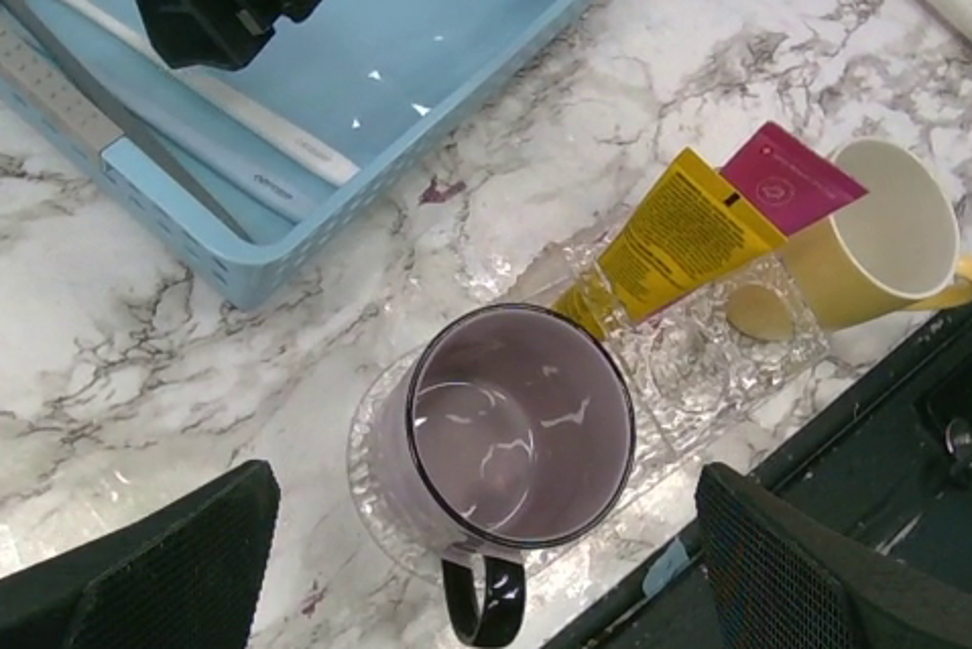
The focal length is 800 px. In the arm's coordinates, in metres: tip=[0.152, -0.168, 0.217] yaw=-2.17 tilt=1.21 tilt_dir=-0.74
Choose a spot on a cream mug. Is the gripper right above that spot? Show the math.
Cream mug: at (883, 257)
Spot straight below the gripper: (326, 567)
Gap right in the image ~ 0.255 m
Gap up in the image ~ 0.156 m
Image right, in the arm's axes = (cos(yaw), sin(yaw)) = (cos(-2.17), sin(-2.17)) = (-0.564, -0.826)
Image up, in the arm's axes = (-sin(yaw), cos(yaw)) = (0.826, -0.564)
Move = gap right * image right + gap up * image up = 0.255 * (-0.564, -0.826) + 0.156 * (0.826, -0.564) = (-0.015, -0.299) m
Goal = tip + move = (0.152, -0.168) + (-0.015, -0.299) = (0.137, -0.467) m
Length of the move = sqrt((-0.015)**2 + (-0.299)**2) = 0.299 m
Lined up (within 0.02 m)? 0.299 >= 0.02, so no
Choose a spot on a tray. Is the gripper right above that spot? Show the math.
Tray: at (413, 43)
Spot straight below the gripper: (326, 567)
Gap right in the image ~ 0.022 m
Gap up in the image ~ 0.267 m
Image right, in the arm's axes = (cos(yaw), sin(yaw)) = (cos(-2.17), sin(-2.17)) = (-0.564, -0.826)
Image up, in the arm's axes = (-sin(yaw), cos(yaw)) = (0.826, -0.564)
Move = gap right * image right + gap up * image up = 0.022 * (-0.564, -0.826) + 0.267 * (0.826, -0.564) = (0.208, -0.169) m
Goal = tip + move = (0.152, -0.168) + (0.208, -0.169) = (0.360, -0.337) m
Length of the move = sqrt(0.208**2 + (-0.169)**2) = 0.268 m
Lined up (within 0.02 m)? 0.268 >= 0.02, so no
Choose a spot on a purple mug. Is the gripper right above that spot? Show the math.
Purple mug: at (503, 440)
Spot straight below the gripper: (326, 567)
Gap right in the image ~ 0.073 m
Gap up in the image ~ 0.058 m
Image right, in the arm's axes = (cos(yaw), sin(yaw)) = (cos(-2.17), sin(-2.17)) = (-0.564, -0.826)
Image up, in the arm's axes = (-sin(yaw), cos(yaw)) = (0.826, -0.564)
Move = gap right * image right + gap up * image up = 0.073 * (-0.564, -0.826) + 0.058 * (0.826, -0.564) = (0.007, -0.093) m
Goal = tip + move = (0.152, -0.168) + (0.007, -0.093) = (0.159, -0.261) m
Length of the move = sqrt(0.007**2 + (-0.093)**2) = 0.093 m
Lined up (within 0.02 m)? 0.093 >= 0.02, so no
